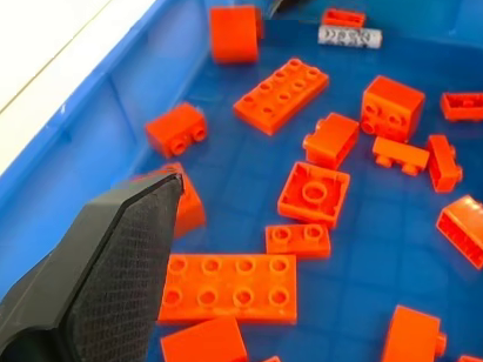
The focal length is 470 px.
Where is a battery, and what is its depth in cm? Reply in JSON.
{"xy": [330, 34], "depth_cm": 32.6}
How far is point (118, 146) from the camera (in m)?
0.241
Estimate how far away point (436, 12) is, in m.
0.329
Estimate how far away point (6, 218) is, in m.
0.176
